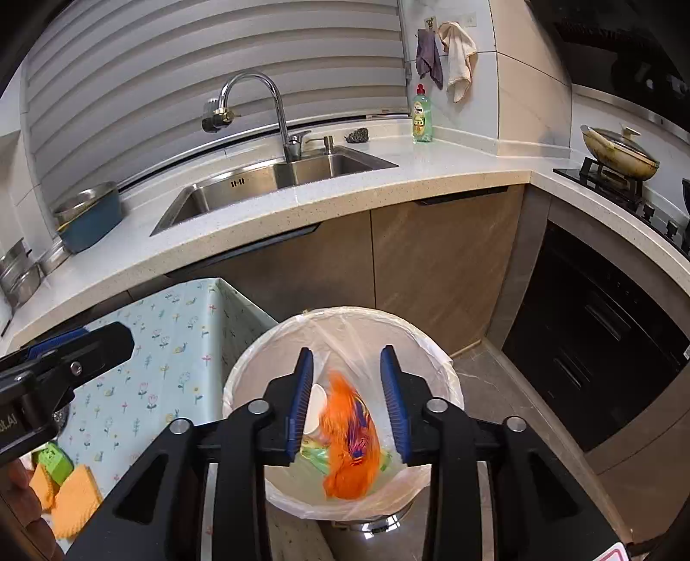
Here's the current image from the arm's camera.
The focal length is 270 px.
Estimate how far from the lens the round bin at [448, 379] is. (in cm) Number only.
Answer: 24.4
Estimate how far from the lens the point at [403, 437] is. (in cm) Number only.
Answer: 6.9
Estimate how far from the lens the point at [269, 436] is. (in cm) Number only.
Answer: 6.7
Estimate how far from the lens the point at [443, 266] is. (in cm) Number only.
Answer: 66.0
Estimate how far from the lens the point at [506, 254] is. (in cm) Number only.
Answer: 74.4
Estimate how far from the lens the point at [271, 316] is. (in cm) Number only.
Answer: 55.1
